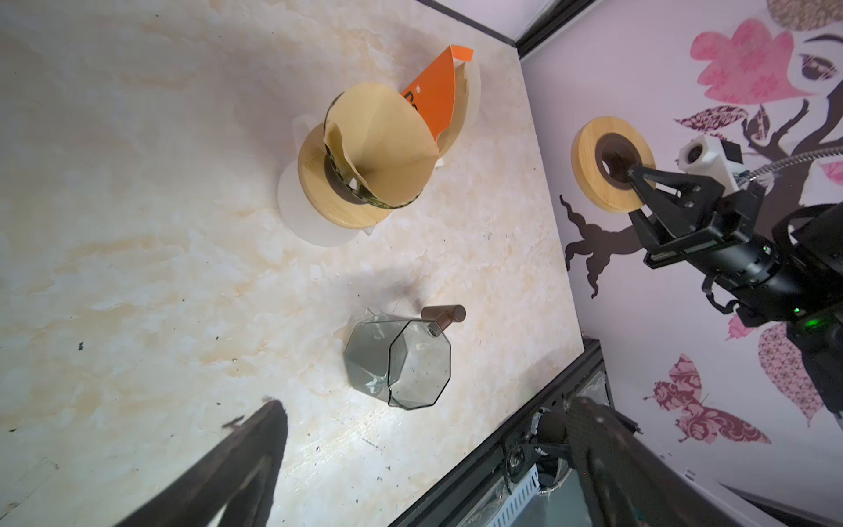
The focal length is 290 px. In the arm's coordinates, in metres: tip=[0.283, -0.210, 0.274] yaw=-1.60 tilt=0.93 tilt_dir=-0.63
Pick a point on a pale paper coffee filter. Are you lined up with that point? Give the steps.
Pale paper coffee filter: at (379, 139)
Where the gripper would land if lowered straight down: (266, 362)
Offset right in the image: about 0.051 m
Offset up in the image: about 0.189 m
Image right, in the arm's axes = (cos(yaw), sin(yaw)) = (cos(-1.60), sin(-1.60)) = (-0.029, -1.000)
Image up, in the arm's axes = (-sin(yaw), cos(yaw)) = (1.000, -0.029)
Move = offset right * image right + offset up * image up = 0.051 * (-0.029, -1.000) + 0.189 * (1.000, -0.029) = (0.188, -0.056) m
Target = tip + move = (0.283, -0.210) + (0.188, -0.056) = (0.471, -0.266) m
Distance to move = sqrt(0.188^2 + (-0.056)^2) = 0.196 m
Lined up (within 0.02 m)? 0.196 >= 0.02, so no
